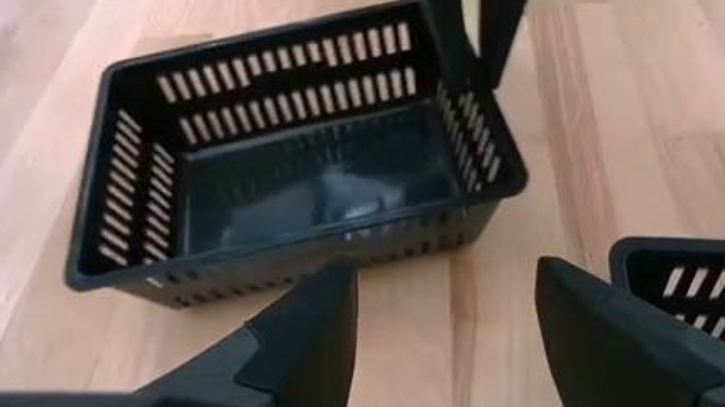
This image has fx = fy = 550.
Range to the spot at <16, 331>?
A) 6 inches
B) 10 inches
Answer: B
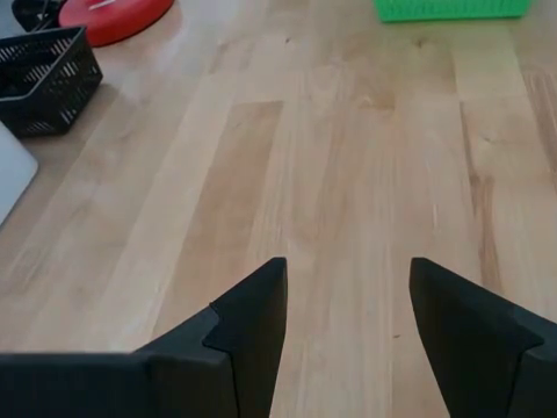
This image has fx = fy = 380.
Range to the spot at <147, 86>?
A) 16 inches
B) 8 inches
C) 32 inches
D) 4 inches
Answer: A
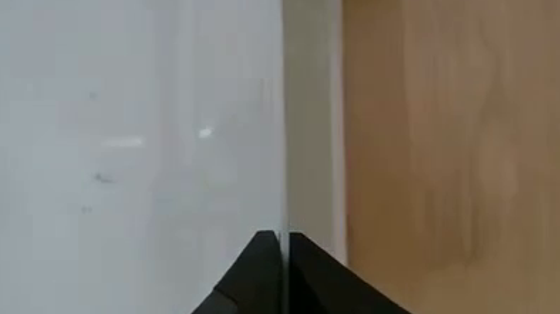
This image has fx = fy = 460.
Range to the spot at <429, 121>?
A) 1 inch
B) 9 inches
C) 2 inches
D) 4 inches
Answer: B
